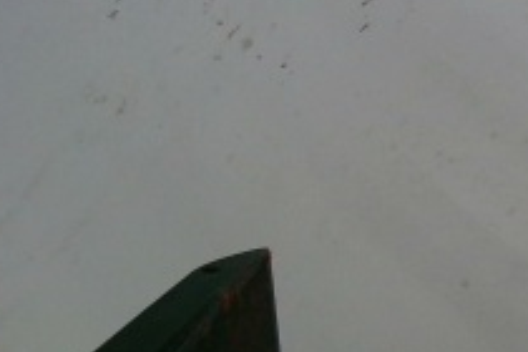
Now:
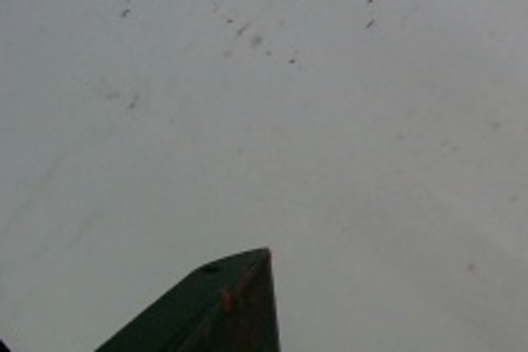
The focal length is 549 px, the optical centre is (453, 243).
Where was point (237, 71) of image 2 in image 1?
[227, 76]
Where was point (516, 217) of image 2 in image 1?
[513, 232]
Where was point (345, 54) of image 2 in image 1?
[338, 58]
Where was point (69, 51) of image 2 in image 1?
[56, 53]
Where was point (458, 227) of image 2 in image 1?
[453, 241]
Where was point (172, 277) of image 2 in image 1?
[159, 289]
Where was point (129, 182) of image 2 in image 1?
[116, 189]
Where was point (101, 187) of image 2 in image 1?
[88, 194]
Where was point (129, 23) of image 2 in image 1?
[118, 25]
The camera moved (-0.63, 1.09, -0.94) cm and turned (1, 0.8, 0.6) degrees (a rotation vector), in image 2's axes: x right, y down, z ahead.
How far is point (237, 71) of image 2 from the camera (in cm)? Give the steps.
Same point in image 1: (227, 76)
Lens distortion: small
Without the rotation = (227, 76) rotated by (-1, -0.8, -0.6) degrees = (217, 88)
Disparity in x = 217 - 237 = -20 px
Pixels from centre = 217 - 453 = -236 px
Depth = (focal length × move right - pixels from centre × move ahead) / disparity = (549 × (-0.63) - (-236) × (-0.94)) / (-20) = (-345.87 - 221.84) / (-20) = -567.71 / (-20) = 28.4 cm
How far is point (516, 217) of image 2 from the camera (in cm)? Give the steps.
Same point in image 1: (513, 232)
Lens distortion: small
Without the rotation = (513, 232) rotated by (-1, -0.8, -0.6) degrees = (505, 241)
Disparity in y = 241 - 217 = 24 px
Pixels from centre = 241 - 243 = -2 px
Depth = (focal length × move down - pixels from centre × move ahead) / disparity = (549 × 1.09 - (-2) × (-0.94)) / 24 = (598.41 - 1.88) / 24 = 596.53 / 24 = 24.9 cm
